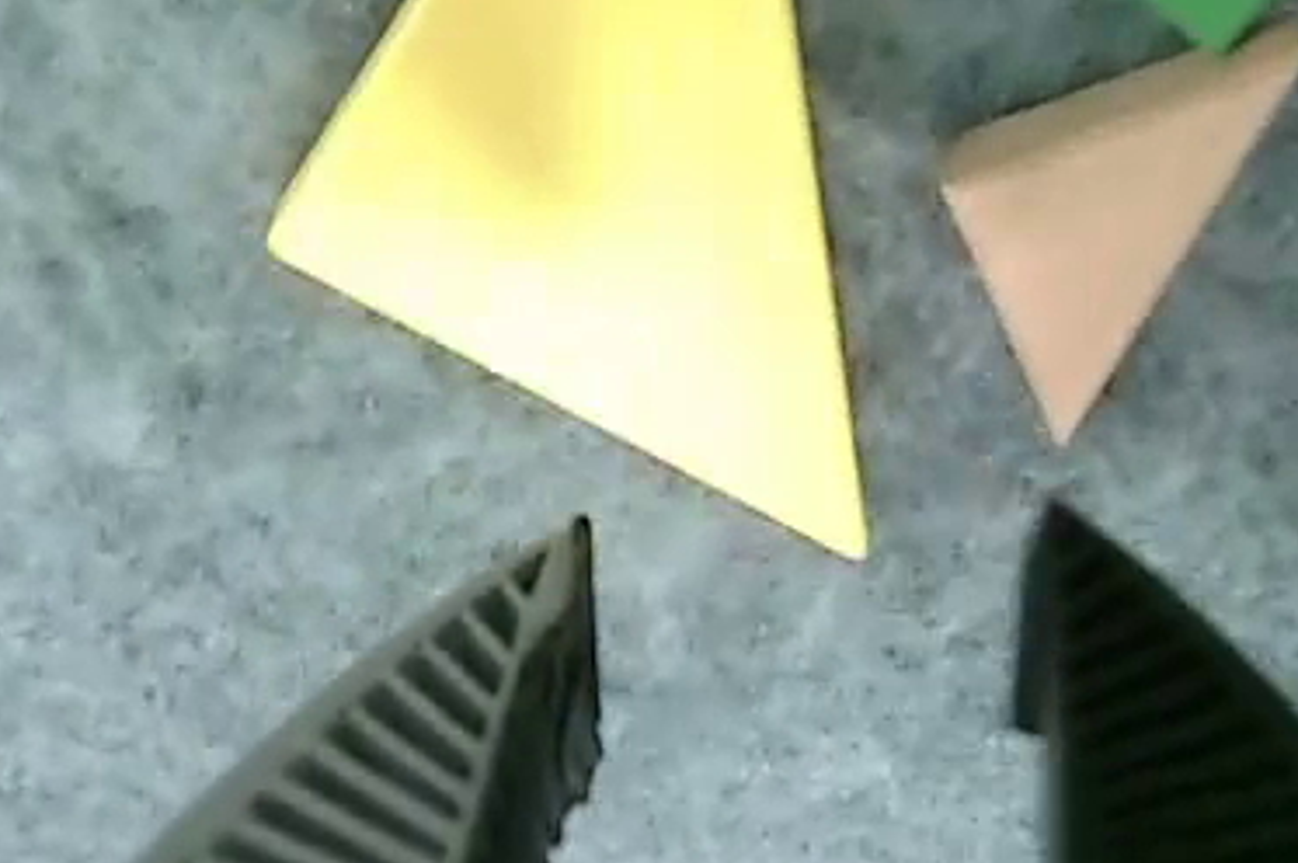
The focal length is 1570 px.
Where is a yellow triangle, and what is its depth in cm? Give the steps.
Position in the image: (614, 151)
Edges: (334, 112), (799, 45)
Span in pixels = √((799 - 334)² + (112 - 45)²) = 470 px
Physical span ≈ 4.1 cm
Distance from the camera = focal length · physical span / span in pixels = 1570 · 4.1 / 470 = 13.7 cm
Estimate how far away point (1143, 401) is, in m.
0.169
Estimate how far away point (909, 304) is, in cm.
15.9
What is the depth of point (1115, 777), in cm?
9.6
